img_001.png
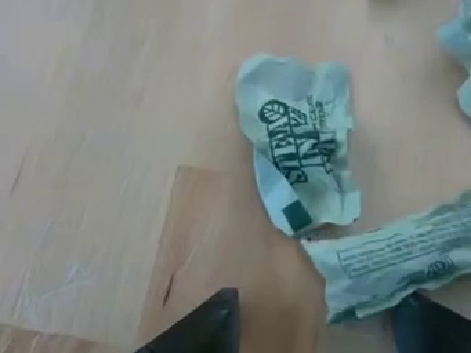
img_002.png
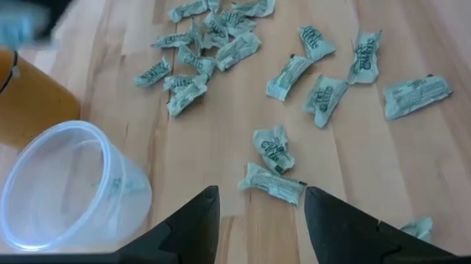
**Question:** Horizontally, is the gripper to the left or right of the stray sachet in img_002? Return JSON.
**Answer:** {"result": "left"}

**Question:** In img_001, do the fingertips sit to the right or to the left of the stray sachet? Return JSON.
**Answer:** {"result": "left"}

